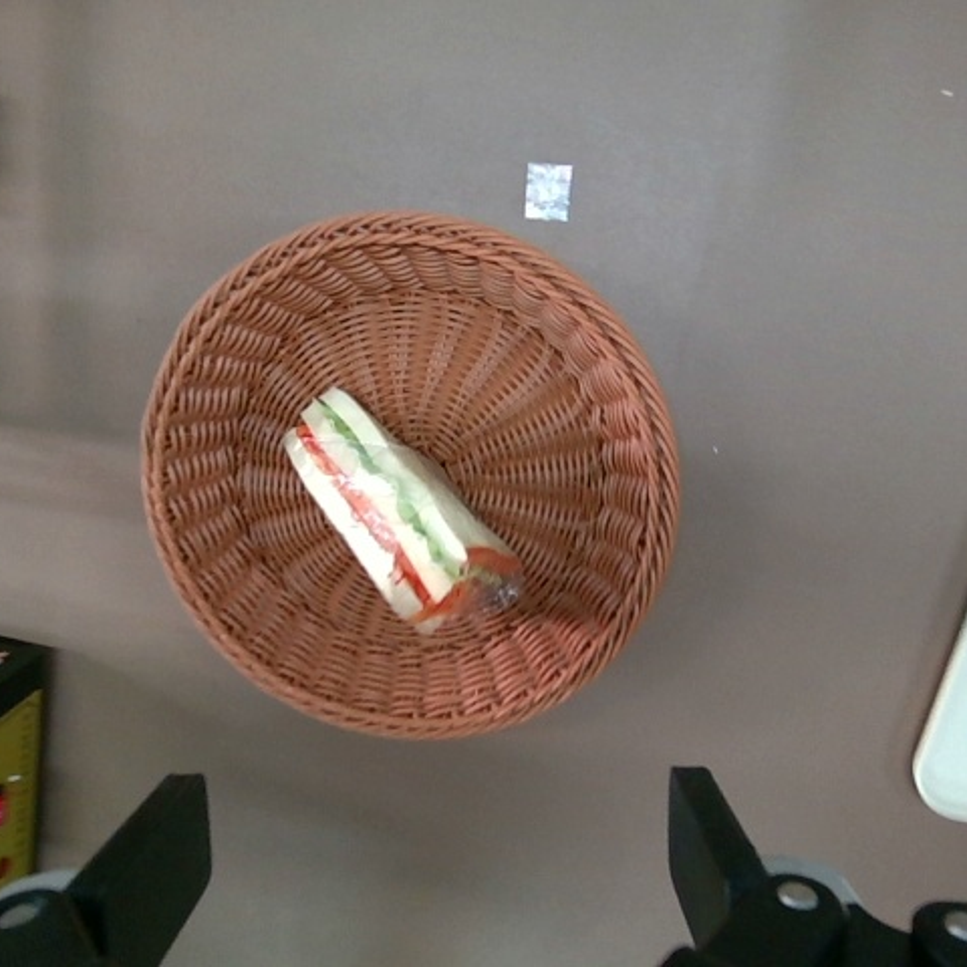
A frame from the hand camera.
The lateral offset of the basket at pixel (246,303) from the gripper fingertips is 0.11 m left.
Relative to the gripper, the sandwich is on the left.
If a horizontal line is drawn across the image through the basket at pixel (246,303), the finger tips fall below it.
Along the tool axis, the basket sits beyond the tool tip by 0.26 m.
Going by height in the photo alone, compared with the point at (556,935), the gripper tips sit higher.
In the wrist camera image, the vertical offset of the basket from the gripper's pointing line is 0.11 m up.
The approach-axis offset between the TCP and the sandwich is 0.23 m.
